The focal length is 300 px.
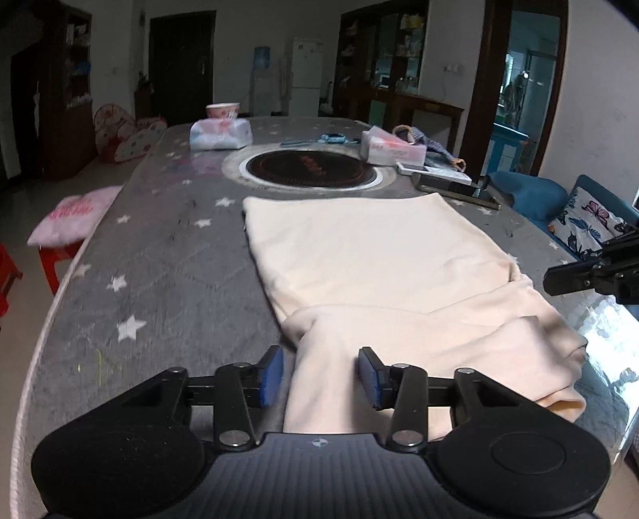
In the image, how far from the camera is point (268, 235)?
0.933 ft

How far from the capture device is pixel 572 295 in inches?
10.76

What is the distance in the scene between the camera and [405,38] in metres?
2.562

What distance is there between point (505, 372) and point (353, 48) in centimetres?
499.5

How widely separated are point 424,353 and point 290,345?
0.088 metres

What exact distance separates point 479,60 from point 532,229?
2451mm

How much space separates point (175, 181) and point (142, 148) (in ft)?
9.815

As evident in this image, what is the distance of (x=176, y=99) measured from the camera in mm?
3465

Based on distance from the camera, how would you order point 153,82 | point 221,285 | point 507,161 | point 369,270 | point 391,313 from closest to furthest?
1. point 391,313
2. point 221,285
3. point 369,270
4. point 507,161
5. point 153,82

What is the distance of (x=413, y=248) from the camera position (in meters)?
0.297

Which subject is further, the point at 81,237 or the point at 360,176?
the point at 81,237

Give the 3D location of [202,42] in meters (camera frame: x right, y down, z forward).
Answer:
(-1.756, -3.535, 3.073)

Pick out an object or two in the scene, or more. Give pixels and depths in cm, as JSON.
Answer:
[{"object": "cream garment", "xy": [372, 256], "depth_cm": 27.8}, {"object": "bowl", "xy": [223, 110], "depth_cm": 78.0}, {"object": "grey star-patterned table", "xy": [160, 272], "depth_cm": 24.2}, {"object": "round black hotplate", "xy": [310, 170], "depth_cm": 49.2}]

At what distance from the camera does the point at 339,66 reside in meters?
3.869

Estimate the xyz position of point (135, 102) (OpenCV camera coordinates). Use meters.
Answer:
(-2.507, -2.405, 2.877)

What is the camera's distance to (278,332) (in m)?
0.204

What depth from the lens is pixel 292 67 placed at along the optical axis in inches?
137.23

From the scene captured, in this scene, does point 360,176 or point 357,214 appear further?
point 360,176
